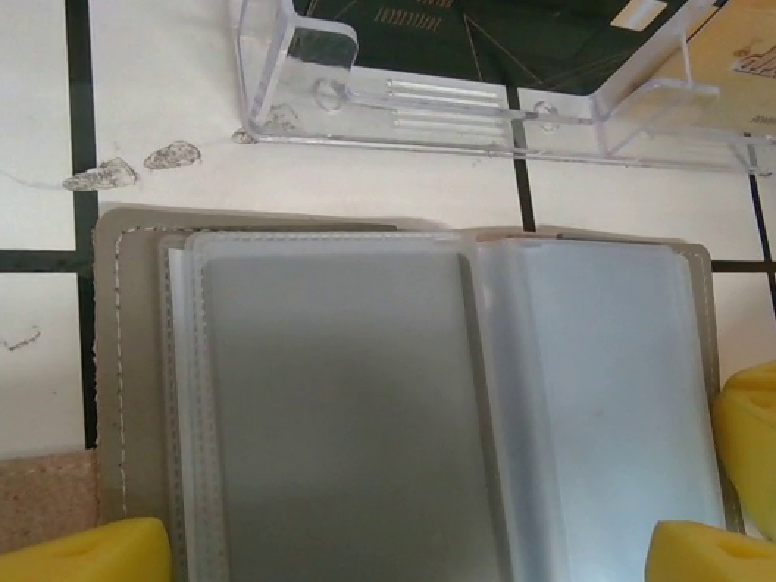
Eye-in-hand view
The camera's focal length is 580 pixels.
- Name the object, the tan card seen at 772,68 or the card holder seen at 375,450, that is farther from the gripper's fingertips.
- the tan card
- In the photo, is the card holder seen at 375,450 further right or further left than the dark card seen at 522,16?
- left
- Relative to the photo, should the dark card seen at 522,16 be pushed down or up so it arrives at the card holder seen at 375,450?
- down
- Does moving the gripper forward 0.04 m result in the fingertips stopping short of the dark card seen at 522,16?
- yes
